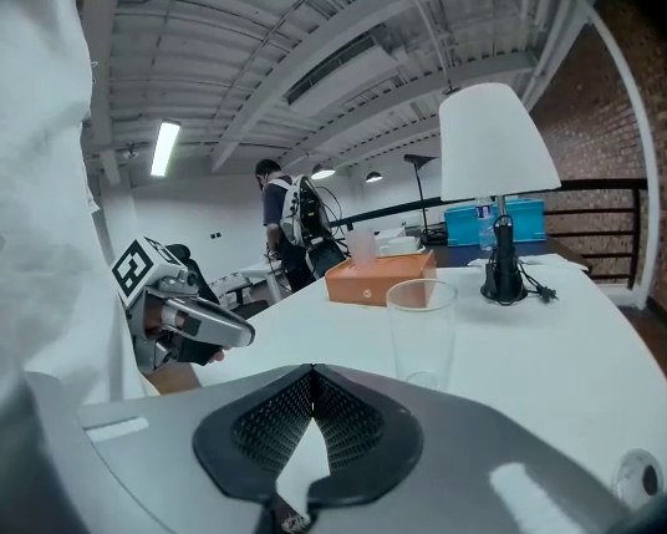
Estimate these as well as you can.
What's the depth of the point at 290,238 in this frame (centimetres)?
113.7

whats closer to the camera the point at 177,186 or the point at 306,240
point at 306,240

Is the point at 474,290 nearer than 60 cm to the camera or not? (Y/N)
Y

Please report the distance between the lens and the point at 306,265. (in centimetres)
123.8

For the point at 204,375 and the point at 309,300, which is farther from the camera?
point at 309,300

